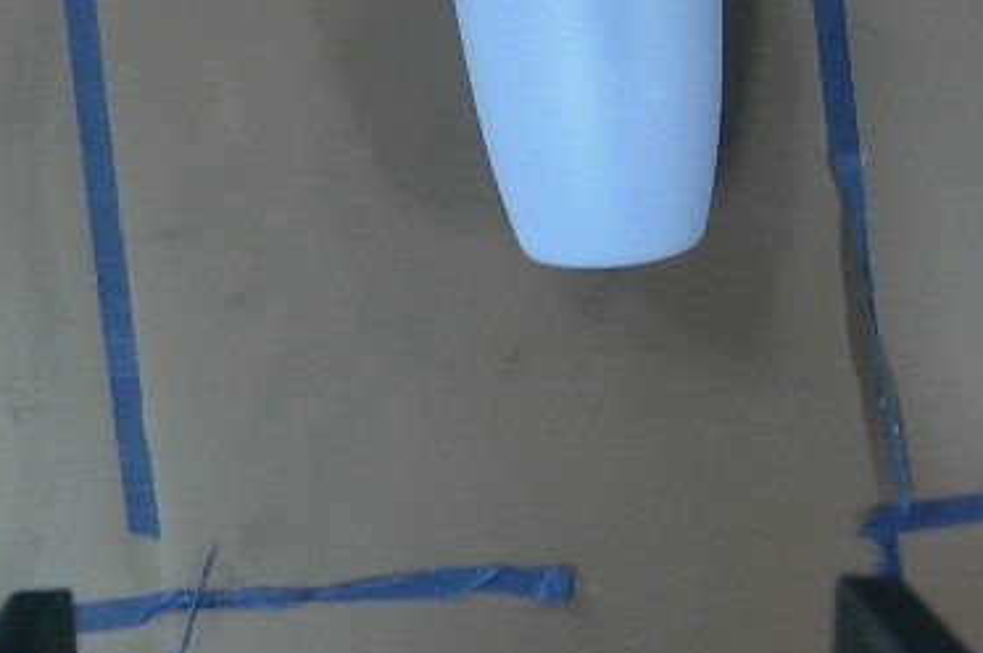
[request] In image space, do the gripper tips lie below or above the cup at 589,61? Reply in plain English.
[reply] The gripper tips appear below the cup at 589,61 in the camera image.
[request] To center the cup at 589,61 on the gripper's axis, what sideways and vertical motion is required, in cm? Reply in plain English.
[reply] The in-plane displacement from the gripper axis to the cup at 589,61 amounts to 4.8 cm right and 6.9 cm up.
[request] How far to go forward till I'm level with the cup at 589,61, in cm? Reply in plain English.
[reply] The remaining forward travel before the fingers are even with the cup at 589,61 is 17.1 cm.
